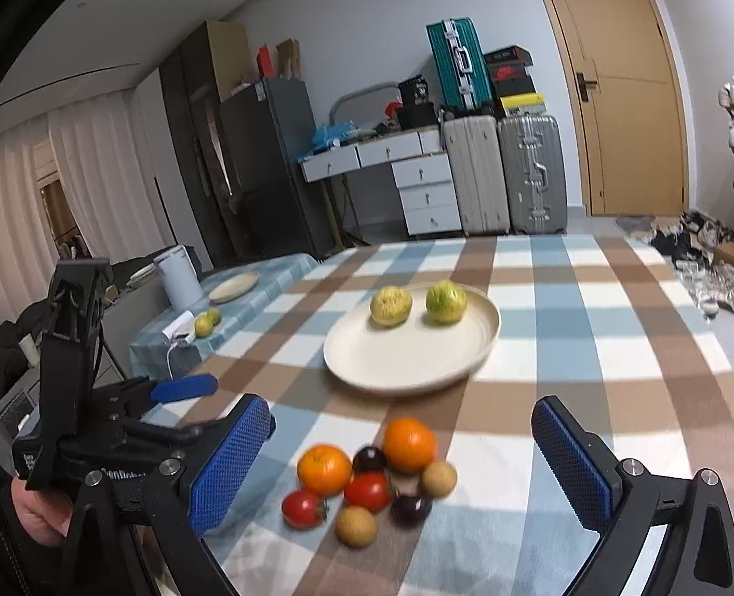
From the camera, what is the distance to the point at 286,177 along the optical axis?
223.9 cm

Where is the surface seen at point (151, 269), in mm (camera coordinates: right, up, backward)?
(-1015, 143, -1239)

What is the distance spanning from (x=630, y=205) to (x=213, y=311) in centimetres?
295.0

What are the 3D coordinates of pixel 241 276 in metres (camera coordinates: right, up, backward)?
(-0.482, 0.082, -1.153)

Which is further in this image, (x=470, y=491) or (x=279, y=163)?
(x=279, y=163)

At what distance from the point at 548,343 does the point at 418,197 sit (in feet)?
6.007

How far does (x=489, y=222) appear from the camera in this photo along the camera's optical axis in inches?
73.43

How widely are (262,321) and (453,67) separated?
74.44 inches

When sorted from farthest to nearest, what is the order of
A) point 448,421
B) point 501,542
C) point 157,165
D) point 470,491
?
point 157,165 → point 448,421 → point 470,491 → point 501,542

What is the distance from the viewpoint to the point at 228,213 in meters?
2.773

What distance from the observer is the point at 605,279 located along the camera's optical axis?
36.7 cm

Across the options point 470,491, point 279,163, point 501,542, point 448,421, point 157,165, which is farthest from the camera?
point 157,165

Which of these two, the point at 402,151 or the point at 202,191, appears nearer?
the point at 402,151

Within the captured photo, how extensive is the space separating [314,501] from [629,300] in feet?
1.383

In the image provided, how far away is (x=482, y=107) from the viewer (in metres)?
1.589

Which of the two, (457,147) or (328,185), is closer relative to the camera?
(457,147)

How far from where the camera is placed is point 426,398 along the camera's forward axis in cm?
28.6

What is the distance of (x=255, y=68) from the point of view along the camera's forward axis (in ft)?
7.570

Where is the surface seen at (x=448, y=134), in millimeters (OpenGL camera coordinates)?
(466, 990, -1693)

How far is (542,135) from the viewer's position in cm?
146.6

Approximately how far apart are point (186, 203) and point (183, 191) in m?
0.138

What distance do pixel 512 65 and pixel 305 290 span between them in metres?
1.935

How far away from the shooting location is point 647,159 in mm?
1657
